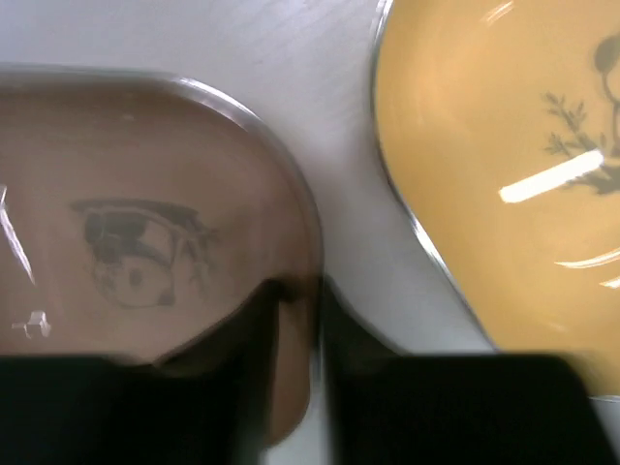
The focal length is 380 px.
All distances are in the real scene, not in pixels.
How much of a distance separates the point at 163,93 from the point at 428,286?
0.385 feet

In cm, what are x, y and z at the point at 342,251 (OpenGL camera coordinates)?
(1.2, -0.6, -14.5)

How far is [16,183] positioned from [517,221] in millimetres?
182

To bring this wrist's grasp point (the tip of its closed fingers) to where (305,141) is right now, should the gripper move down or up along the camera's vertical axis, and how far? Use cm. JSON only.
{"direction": "up", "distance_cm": 5.1}

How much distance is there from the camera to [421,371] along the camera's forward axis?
0.106ft

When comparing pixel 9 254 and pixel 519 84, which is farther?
pixel 9 254

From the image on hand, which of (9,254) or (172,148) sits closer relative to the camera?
(172,148)

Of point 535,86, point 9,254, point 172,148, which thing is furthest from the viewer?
point 9,254

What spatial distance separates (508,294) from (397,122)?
74 mm

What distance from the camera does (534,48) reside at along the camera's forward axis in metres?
0.108

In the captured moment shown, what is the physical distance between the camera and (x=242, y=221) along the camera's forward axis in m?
0.141

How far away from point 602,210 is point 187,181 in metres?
0.141

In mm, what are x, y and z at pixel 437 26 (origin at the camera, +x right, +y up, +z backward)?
(35, 58, -106)

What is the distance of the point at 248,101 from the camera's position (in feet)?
0.422

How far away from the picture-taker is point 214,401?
47mm

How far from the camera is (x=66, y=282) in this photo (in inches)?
6.17

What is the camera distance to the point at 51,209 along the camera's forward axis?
0.476ft

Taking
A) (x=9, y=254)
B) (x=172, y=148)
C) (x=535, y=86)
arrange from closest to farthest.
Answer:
(x=535, y=86) → (x=172, y=148) → (x=9, y=254)

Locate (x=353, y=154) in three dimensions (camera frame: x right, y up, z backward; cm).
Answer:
(1.4, 2.8, -13.1)

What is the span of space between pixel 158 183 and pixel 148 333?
6.7 cm

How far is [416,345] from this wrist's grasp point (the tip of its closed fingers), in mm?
55

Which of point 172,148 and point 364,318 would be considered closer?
point 172,148

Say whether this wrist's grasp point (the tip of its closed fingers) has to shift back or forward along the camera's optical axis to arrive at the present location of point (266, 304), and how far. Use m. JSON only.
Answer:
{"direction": "back", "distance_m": 0.038}

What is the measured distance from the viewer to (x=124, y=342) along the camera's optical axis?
0.543ft

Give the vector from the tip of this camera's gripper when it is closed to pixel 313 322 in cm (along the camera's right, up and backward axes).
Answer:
(0.6, -1.5, -0.3)

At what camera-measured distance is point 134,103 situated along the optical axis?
12.9 centimetres

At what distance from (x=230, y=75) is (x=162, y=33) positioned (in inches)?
1.01
